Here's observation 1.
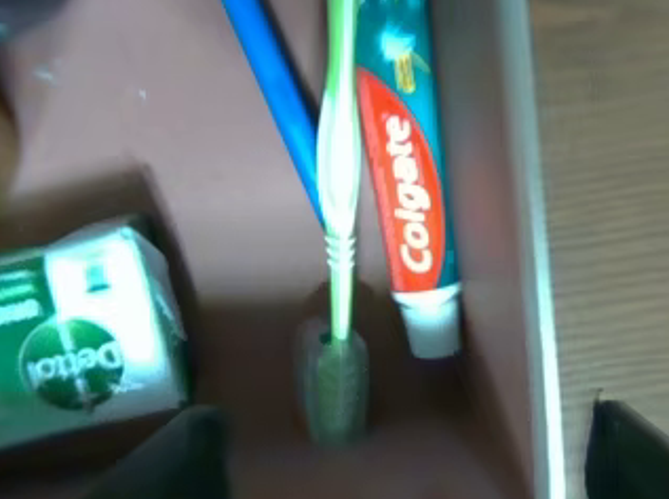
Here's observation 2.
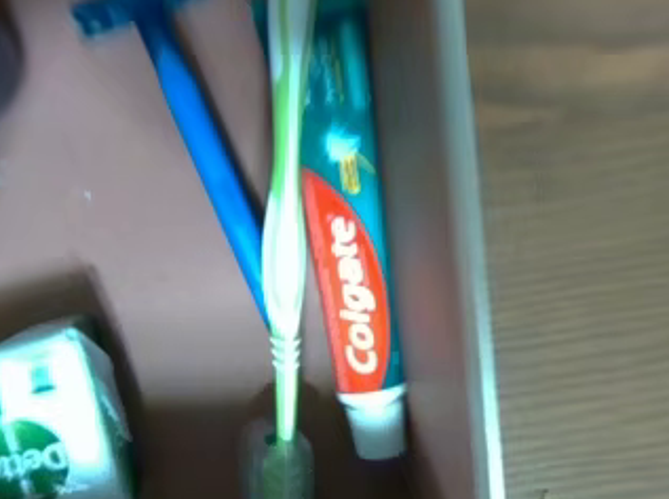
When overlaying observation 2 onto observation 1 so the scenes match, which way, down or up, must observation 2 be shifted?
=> up
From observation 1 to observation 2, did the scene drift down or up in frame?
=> down
